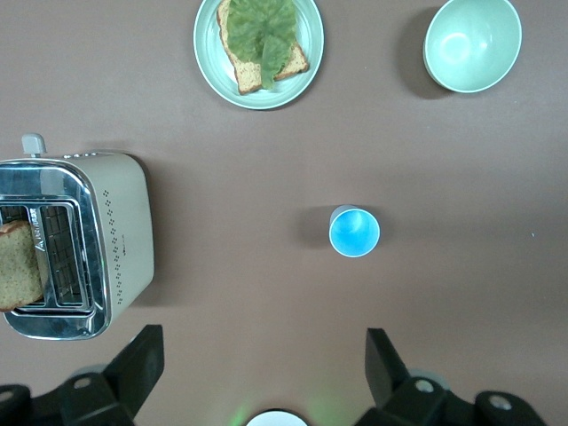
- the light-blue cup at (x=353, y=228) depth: 0.59 m
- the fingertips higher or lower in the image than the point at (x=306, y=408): higher
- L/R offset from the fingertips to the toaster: left 0.25 m
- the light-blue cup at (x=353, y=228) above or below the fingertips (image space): above
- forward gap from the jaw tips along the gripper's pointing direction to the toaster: 0.27 m
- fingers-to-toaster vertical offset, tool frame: up 0.06 m
